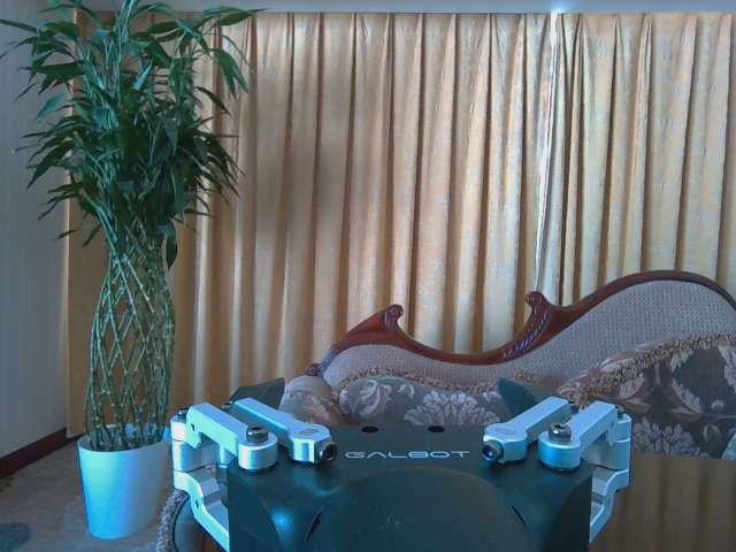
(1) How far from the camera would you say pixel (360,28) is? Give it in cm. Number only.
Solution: 234.6
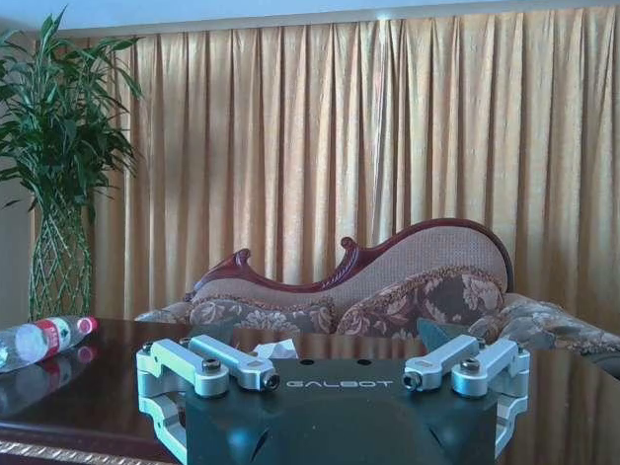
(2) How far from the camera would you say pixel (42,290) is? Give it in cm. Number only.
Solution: 205.0
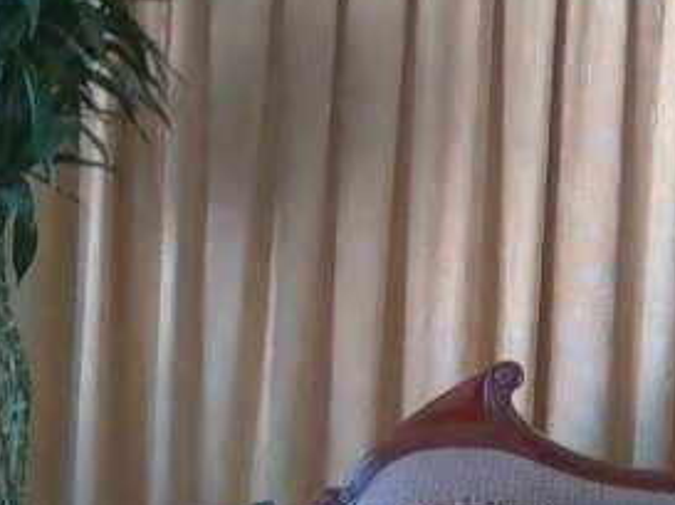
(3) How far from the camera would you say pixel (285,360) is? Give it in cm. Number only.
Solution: 246.1
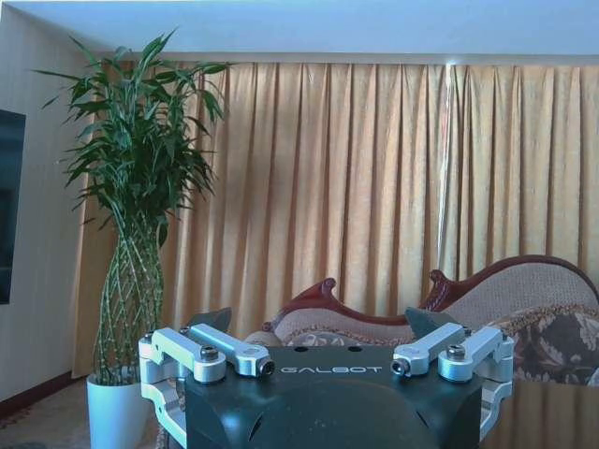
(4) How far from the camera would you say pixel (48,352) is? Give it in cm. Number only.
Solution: 240.5
